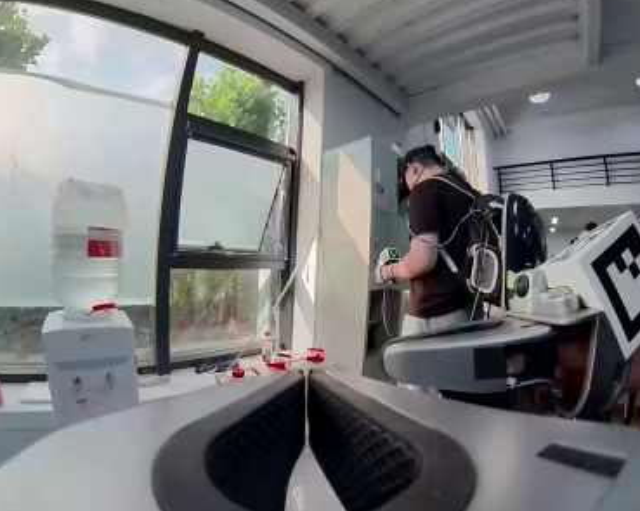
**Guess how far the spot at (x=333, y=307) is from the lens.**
Approximately 168.5 centimeters

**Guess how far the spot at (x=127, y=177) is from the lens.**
Approximately 124.0 centimeters

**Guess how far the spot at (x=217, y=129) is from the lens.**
Approximately 153.1 centimeters

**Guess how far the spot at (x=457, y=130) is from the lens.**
Approximately 536.3 centimeters

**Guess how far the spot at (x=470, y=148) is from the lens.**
Approximately 596.7 centimeters

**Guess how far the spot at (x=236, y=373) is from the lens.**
Approximately 123.8 centimeters

